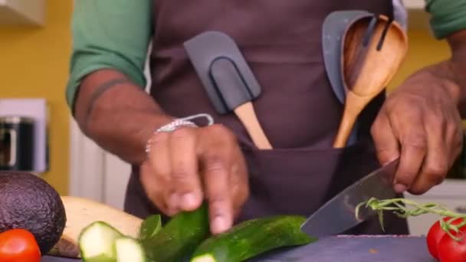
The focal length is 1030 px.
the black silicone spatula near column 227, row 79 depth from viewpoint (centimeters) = 116.8
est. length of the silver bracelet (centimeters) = 6.7
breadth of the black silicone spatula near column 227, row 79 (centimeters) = 5.5
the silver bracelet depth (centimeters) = 98.5
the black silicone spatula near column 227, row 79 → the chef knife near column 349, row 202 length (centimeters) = 22.3
